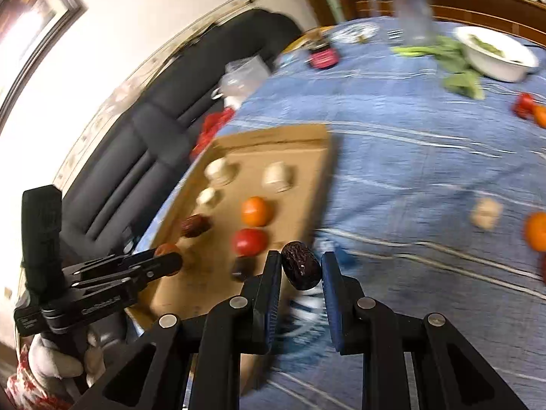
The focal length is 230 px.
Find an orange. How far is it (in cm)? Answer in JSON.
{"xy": [256, 213], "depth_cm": 24.2}
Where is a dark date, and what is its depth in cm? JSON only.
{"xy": [300, 264], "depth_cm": 11.5}
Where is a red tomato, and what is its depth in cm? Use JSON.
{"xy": [250, 242], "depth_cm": 22.8}
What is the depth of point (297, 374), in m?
0.16
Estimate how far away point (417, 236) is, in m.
0.19
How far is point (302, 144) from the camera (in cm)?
30.4
